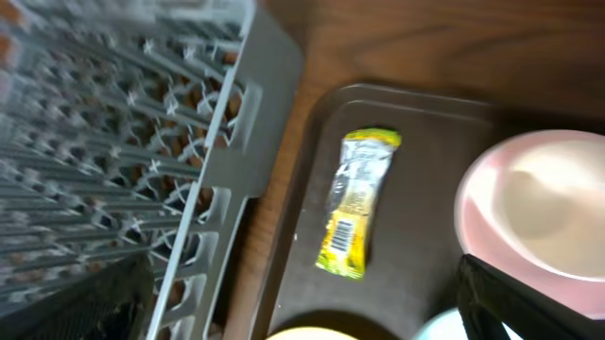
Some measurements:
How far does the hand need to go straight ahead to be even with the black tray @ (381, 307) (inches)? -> 5 in.
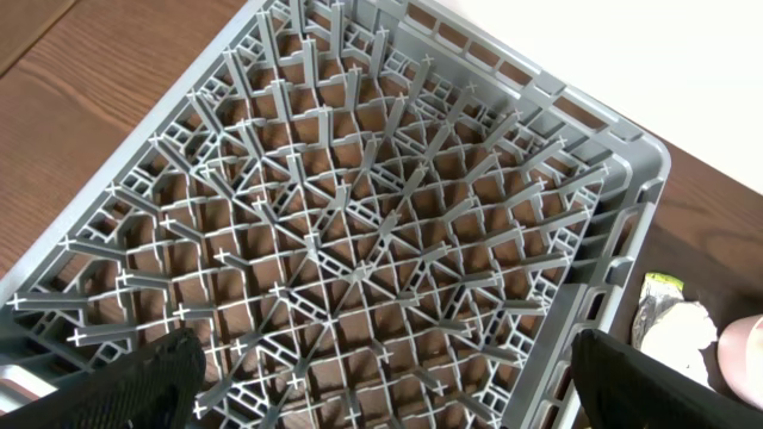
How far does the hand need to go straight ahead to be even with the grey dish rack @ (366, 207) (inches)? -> 13 in.
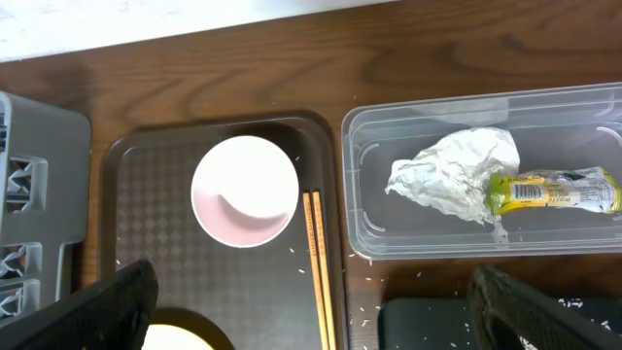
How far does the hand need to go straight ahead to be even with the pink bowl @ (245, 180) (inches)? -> 11 in.
